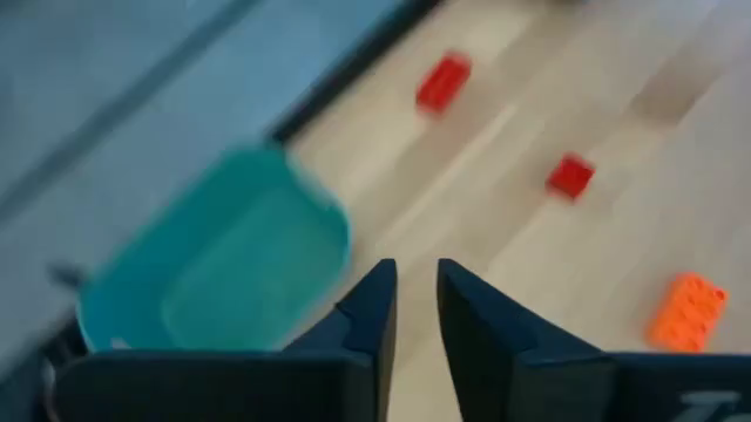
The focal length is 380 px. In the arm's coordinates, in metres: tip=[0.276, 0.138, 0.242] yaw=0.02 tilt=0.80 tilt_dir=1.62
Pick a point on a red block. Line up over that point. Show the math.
Red block: pixel (447, 77)
Where the gripper would land: (402, 359)
Error right in the image ≈ 0.057 m
Error up in the image ≈ 0.279 m
Image right, in the arm's axes = (cos(yaw), sin(yaw)) = (cos(0.02), sin(0.02)) = (1.000, 0.020)
Image up, in the arm's axes = (-sin(yaw), cos(yaw)) = (-0.020, 1.000)
Move = error right × image right + error up × image up = 0.057 × (1.000, 0.020) + 0.279 × (-0.020, 1.000) = (0.051, 0.280) m
New position = tip + move = (0.276, 0.138) + (0.051, 0.280) = (0.327, 0.418) m
Distance to move = √(0.051² + 0.280²) = 0.285 m
Lined up already (within 0.02 m)? 0.285 ≥ 0.02, so no
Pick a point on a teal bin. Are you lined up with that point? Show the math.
Teal bin: pixel (228, 271)
Where the gripper would land: (402, 359)
Error right in the image ≈ -0.168 m
Error up in the image ≈ 0.083 m
Image right, in the arm's axes = (cos(yaw), sin(yaw)) = (cos(0.02), sin(0.02)) = (1.000, 0.020)
Image up, in the arm's axes = (-sin(yaw), cos(yaw)) = (-0.020, 1.000)
Move = error right × image right + error up × image up = -0.168 × (1.000, 0.020) + 0.083 × (-0.020, 1.000) = (-0.170, 0.080) m
New position = tip + move = (0.276, 0.138) + (-0.170, 0.080) = (0.106, 0.218) m
Distance to move = √((-0.170)² + 0.080²) = 0.188 m
Lined up (within 0.02 m)? 0.188 ≥ 0.02, so no
